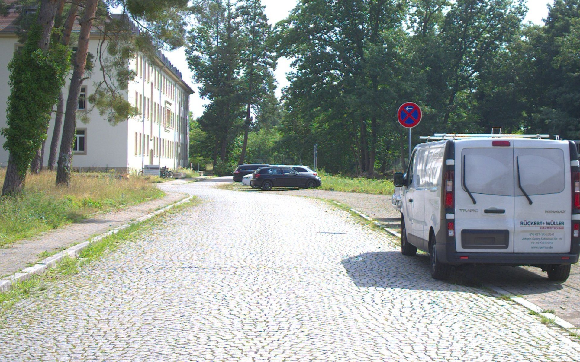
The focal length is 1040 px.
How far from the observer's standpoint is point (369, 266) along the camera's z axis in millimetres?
14867

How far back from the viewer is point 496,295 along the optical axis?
1231cm

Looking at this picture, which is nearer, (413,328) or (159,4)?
(413,328)

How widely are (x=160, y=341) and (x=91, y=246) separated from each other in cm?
965

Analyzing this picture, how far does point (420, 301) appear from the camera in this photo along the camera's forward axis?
11186mm

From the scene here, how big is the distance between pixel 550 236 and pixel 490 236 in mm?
765

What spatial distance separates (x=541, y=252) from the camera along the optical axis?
43.7 ft

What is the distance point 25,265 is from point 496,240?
639 cm

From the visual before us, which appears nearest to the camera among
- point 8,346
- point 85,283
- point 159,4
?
point 8,346

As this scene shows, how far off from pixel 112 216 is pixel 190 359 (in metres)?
18.2

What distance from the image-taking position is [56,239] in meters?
18.4

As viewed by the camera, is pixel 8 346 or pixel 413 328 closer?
pixel 8 346

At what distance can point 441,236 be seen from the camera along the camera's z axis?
574 inches

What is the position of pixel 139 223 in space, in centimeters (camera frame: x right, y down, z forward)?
(-341, 106, 2379)

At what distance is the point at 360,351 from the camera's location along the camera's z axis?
8.15 m

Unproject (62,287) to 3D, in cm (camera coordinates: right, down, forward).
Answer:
(-266, 129, 1223)

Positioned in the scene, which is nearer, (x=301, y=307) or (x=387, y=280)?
(x=301, y=307)

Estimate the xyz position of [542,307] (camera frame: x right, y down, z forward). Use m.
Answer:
(2.83, 1.43, 11.49)

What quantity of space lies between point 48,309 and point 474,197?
5768mm

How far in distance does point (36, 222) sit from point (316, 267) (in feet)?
24.0

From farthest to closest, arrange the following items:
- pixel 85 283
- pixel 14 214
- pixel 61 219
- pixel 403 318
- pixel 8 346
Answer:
pixel 61 219
pixel 14 214
pixel 85 283
pixel 403 318
pixel 8 346

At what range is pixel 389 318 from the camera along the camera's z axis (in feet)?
32.4

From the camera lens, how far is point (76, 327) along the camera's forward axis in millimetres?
9236
